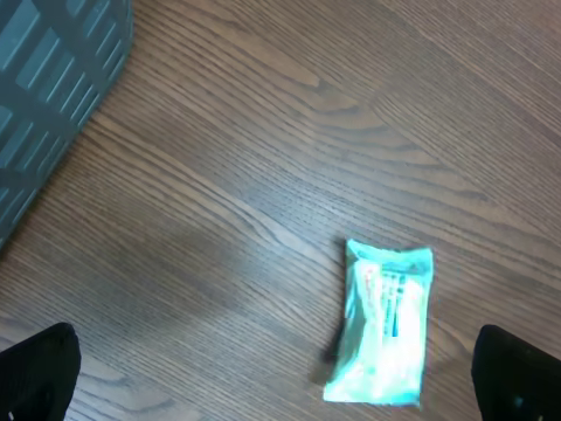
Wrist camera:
**How far vertically does the teal packet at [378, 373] sit from the gripper's forward line, in the gripper's own frame (m)? No need to be exact.**
down by 0.17

**Tell me whether the teal packet is left or right of the end effector.**
right

**how far do the fingers have to go forward to get to the teal packet
Answer in m. No need to be exact. Number only.**
0.14

